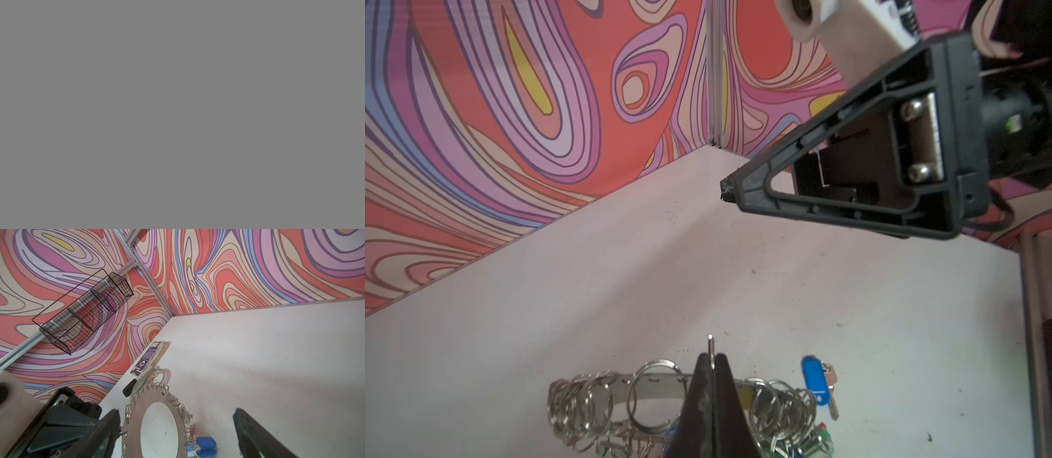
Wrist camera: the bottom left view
Taking depth into account, the point at (223, 375) and the point at (85, 446) are 14.0 in apart.
Taking depth into account, the point at (289, 369) and the point at (51, 256) are 35.6 in apart.
Taking depth into account, the point at (250, 291) and the point at (257, 444) are 21.1 in apart.
Seen from the camera, the point at (223, 375) lies at a depth of 14.3 in.
The picture puts the point at (250, 291) at a depth of 19.2 in.
Looking through the camera, the point at (85, 446) is about 2.4 in away.
